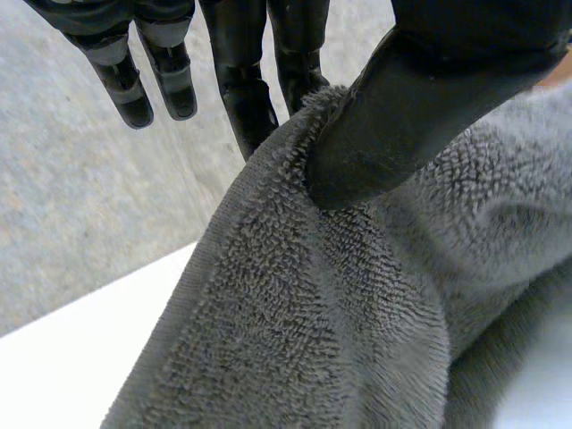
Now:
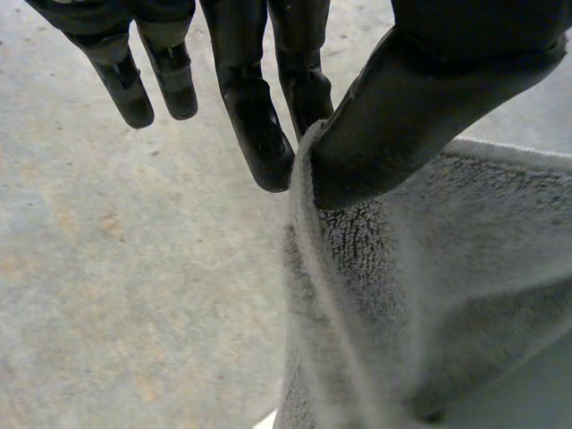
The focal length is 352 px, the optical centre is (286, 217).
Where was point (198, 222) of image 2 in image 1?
[67, 78]
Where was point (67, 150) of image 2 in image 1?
out of view
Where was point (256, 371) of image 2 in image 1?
[123, 233]
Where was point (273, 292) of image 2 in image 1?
[148, 164]
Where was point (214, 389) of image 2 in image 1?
[78, 244]
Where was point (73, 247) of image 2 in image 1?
out of view
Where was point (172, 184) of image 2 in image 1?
[35, 28]
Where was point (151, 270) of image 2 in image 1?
[8, 119]
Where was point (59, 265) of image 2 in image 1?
out of view
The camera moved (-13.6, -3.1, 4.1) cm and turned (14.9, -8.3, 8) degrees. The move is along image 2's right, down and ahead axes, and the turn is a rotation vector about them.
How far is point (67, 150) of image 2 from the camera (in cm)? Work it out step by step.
Match in image 1: out of view, so can't triangulate
Depth by eye ≈ 55.9 cm
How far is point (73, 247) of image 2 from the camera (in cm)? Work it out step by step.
Match in image 1: out of view, so can't triangulate
Depth by eye ≈ 53.8 cm
